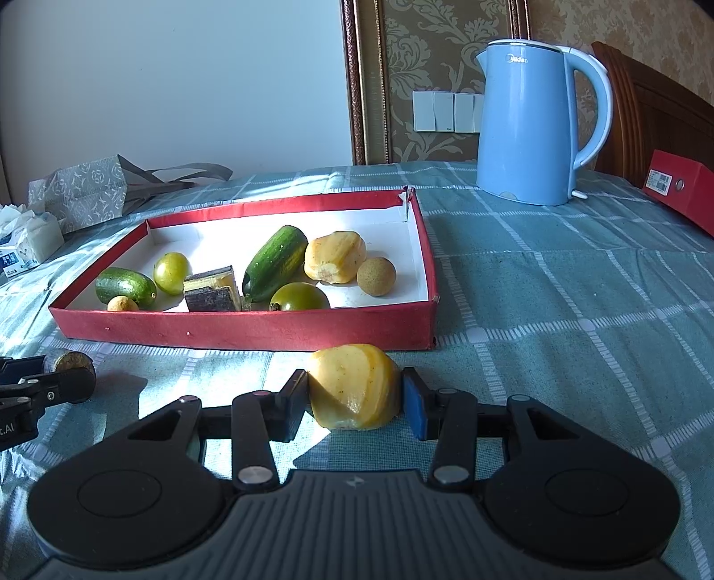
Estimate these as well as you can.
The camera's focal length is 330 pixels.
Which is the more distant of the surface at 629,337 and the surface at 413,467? surface at 629,337
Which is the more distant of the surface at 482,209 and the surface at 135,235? surface at 482,209
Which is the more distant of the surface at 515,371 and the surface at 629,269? surface at 629,269
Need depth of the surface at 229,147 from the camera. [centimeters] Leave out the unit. 69.0
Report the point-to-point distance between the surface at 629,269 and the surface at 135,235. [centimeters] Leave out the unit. 53.7
